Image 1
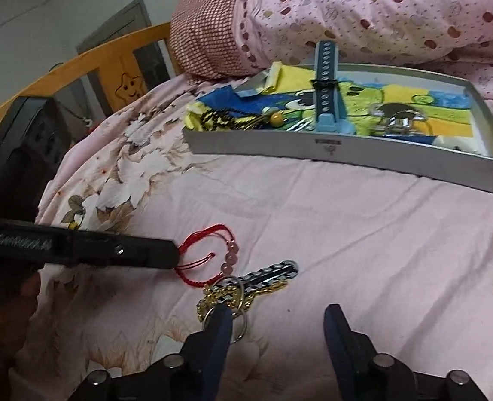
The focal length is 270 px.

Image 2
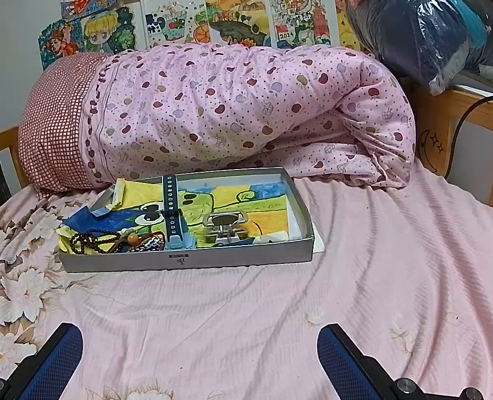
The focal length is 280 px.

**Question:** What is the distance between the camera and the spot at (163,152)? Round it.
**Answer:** 52 cm or so.

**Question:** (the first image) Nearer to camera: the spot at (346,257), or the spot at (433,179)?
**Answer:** I'd say the spot at (346,257).

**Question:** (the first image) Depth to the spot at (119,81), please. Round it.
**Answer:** Estimated at 57 cm.

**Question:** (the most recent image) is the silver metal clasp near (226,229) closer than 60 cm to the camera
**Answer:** yes

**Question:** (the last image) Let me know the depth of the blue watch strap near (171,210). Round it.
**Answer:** Maybe 33 cm.

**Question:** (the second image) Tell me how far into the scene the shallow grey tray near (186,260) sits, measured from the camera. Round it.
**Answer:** It's 33 cm away.

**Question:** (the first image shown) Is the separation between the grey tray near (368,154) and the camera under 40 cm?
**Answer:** yes

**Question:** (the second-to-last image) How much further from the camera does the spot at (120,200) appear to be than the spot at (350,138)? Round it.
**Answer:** 9 cm more distance.

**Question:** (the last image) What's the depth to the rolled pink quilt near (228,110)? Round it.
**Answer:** About 49 cm from the camera.

